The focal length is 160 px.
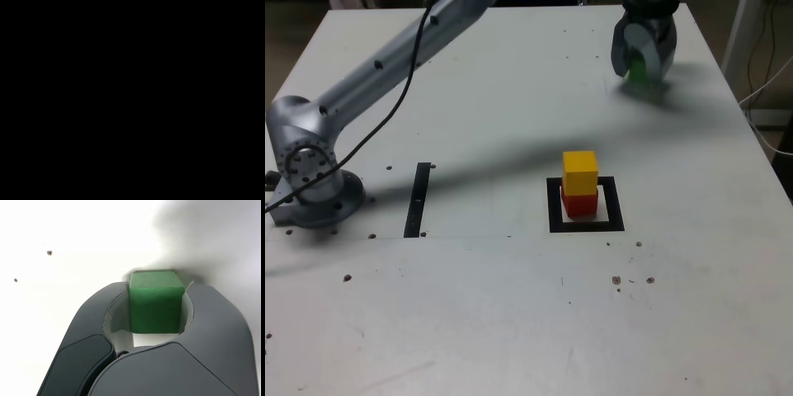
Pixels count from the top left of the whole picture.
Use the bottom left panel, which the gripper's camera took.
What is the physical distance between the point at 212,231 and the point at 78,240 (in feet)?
0.404

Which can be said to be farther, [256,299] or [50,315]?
[50,315]

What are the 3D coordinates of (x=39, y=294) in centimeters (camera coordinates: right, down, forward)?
(-10.5, -0.4, 18.6)

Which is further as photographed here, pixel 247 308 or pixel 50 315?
pixel 50 315

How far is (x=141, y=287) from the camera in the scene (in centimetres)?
11.1

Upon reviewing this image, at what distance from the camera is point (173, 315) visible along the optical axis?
11.3 centimetres

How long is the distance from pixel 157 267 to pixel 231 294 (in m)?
0.079

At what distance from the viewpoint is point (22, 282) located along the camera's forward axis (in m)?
0.181

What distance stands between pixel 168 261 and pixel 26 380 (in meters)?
0.285

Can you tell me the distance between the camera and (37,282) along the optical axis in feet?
0.588

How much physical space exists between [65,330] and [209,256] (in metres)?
0.185

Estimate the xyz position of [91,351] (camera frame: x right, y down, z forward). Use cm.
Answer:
(-1.6, 2.2, 6.7)

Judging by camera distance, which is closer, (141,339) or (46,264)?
(46,264)

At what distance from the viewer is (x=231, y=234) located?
0.448 ft

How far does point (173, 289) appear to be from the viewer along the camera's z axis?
10.6cm

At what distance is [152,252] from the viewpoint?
0.495ft

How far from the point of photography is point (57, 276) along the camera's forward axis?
17.3 centimetres
